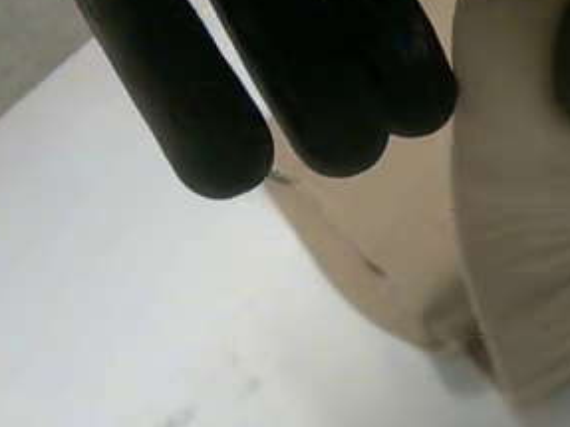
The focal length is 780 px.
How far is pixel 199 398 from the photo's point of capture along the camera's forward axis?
38.7cm

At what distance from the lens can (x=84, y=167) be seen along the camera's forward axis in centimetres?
64.4

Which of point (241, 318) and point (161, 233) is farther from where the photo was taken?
point (161, 233)

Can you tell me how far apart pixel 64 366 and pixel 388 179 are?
0.221 meters

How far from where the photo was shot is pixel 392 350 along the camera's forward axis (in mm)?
328

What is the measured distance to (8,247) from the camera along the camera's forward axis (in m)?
0.635

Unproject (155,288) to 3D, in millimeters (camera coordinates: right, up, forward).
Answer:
(-72, -43, 471)

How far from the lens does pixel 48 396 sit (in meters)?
0.469

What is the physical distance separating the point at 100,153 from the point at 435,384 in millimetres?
411

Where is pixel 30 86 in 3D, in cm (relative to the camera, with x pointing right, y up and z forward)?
(-26.1, 13.4, 86.9)

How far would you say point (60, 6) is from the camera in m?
0.850

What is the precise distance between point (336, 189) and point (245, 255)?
63 millimetres

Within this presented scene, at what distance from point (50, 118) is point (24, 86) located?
0.391ft

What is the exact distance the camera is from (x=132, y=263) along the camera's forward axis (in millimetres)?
507

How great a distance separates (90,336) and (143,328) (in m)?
0.046

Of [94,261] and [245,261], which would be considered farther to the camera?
[94,261]

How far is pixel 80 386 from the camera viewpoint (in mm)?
455

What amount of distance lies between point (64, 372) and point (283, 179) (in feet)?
0.544

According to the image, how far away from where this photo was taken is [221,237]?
0.462 metres

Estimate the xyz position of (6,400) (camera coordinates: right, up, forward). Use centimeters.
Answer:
(-16.0, -10.9, 49.5)
